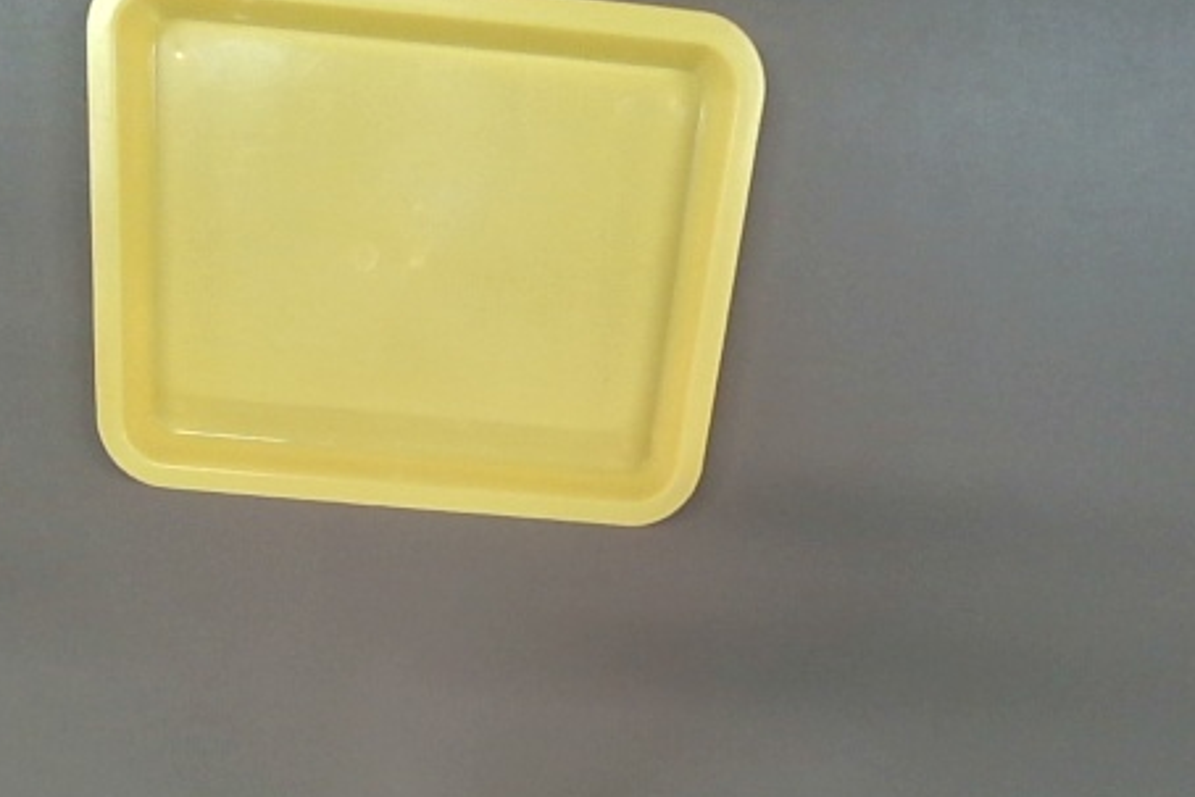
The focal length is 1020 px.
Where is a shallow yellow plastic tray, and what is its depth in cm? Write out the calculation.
Pixel: (419, 227)
Edge pixels: (94, 216), (733, 274)
Size in the image = √((733 - 94)² + (274 - 216)²) = 642 px
True size ≈ 33.2 cm
Distance = focal length × true size / size in the image = 1020 × 33.2 / 642 = 52.7 cm
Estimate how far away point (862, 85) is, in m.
0.524
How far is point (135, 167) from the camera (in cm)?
52.4
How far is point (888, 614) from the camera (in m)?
0.620
